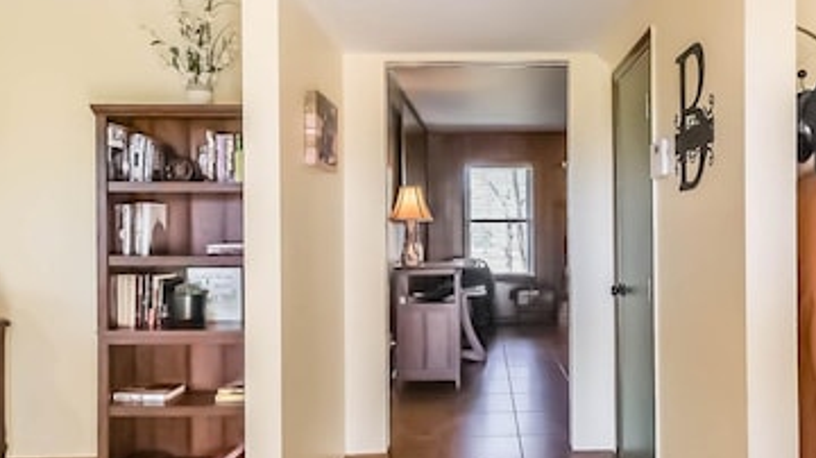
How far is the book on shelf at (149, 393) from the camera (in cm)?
332.8
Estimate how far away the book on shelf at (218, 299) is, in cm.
347.3
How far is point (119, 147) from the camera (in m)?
3.266
